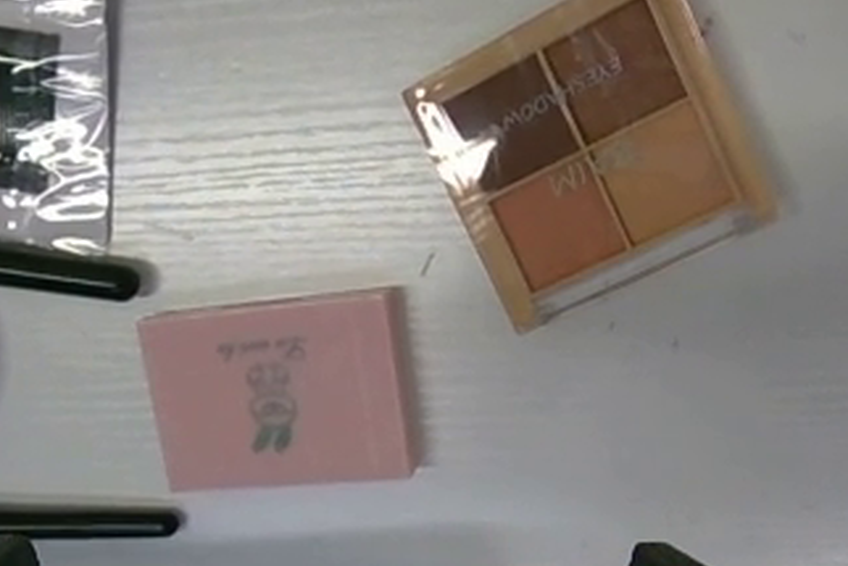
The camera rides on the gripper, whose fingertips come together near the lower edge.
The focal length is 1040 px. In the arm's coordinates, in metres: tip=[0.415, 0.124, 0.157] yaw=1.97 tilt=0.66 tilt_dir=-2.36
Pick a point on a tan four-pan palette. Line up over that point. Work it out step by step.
Tan four-pan palette: pixel (591, 138)
Where the gripper would land: (494, 369)
Gap right in the image ≈ 0.022 m
Gap up in the image ≈ 0.060 m
Image right, in the arm's axes = (cos(yaw), sin(yaw)) = (cos(1.97), sin(1.97)) = (-0.389, 0.921)
Image up, in the arm's axes = (-sin(yaw), cos(yaw)) = (-0.921, -0.389)
Move = gap right · image right + gap up · image up = 0.022 · (-0.389, 0.921) + 0.060 · (-0.921, -0.389) = (-0.064, -0.003) m
Target = tip + move = (0.415, 0.124) + (-0.064, -0.003) = (0.351, 0.121) m
Distance to move = √((-0.064)² + (-0.003)²) = 0.064 m
Lined up already (within 0.02 m)? 0.064 ≥ 0.02, so no
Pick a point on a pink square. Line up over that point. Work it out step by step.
Pink square: pixel (283, 388)
Where the gripper would land: (494, 369)
Gap right in the image ≈ -0.057 m
Gap up in the image ≈ -0.007 m
Image right, in the arm's axes = (cos(yaw), sin(yaw)) = (cos(1.97), sin(1.97)) = (-0.389, 0.921)
Image up, in the arm's axes = (-sin(yaw), cos(yaw)) = (-0.921, -0.389)
Move = gap right · image right + gap up · image up = -0.057 · (-0.389, 0.921) + (-0.007) · (-0.921, -0.389) = (0.029, -0.050) m
Target = tip + move = (0.415, 0.124) + (0.029, -0.050) = (0.444, 0.074) m
Distance to move = √(0.029² + (-0.050)²) = 0.058 m
Lined up already (within 0.02 m)? 0.058 ≥ 0.02, so no
